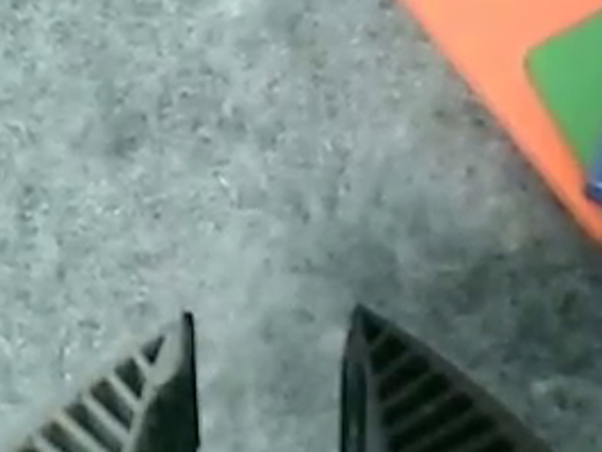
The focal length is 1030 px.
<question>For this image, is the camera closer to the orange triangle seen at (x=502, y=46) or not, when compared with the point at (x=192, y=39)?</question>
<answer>yes</answer>
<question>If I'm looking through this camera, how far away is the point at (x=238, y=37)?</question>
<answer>Maybe 16.6 cm.</answer>
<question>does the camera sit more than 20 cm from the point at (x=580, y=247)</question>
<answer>no</answer>
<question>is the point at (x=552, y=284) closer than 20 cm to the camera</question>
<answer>yes</answer>
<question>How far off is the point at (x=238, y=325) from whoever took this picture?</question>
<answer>The depth is 15.9 cm.</answer>
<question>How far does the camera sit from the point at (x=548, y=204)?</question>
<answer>14.7 cm, roughly.</answer>
